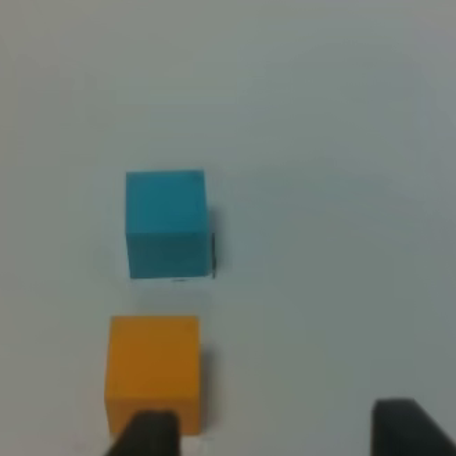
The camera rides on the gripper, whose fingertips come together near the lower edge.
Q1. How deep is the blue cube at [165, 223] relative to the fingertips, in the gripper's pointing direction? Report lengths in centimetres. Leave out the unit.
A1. 27.6

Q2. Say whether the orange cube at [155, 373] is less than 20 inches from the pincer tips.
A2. yes

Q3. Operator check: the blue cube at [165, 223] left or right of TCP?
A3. left

